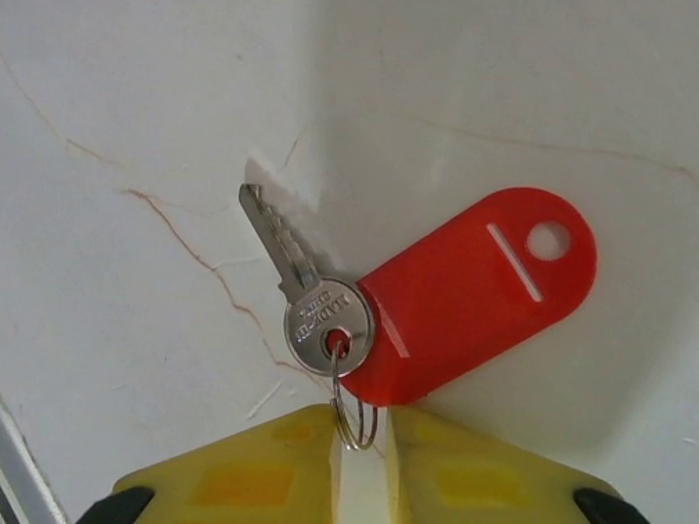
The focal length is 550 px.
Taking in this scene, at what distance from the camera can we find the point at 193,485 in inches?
2.67

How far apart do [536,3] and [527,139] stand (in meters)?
0.021

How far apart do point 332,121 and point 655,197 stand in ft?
0.177

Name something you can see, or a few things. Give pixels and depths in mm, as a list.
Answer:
- red tag [472, 298]: 89 mm
- metal key [316, 313]: 98 mm

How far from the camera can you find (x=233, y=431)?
110 millimetres

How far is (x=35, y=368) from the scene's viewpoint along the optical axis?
5.10 inches

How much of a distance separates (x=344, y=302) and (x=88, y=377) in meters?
0.066

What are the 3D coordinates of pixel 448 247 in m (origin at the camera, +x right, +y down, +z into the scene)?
(0.016, -0.002, 0.090)

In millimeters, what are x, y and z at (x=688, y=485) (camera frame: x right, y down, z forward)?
(50, 33, 81)

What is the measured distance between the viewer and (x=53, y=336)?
126mm

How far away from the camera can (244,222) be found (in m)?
0.105

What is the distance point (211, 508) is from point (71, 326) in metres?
0.079

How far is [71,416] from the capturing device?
0.414 ft

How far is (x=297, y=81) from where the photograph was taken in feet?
0.324

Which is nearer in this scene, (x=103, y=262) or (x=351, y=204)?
(x=351, y=204)

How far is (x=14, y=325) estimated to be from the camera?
0.131 metres

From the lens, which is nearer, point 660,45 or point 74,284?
point 660,45
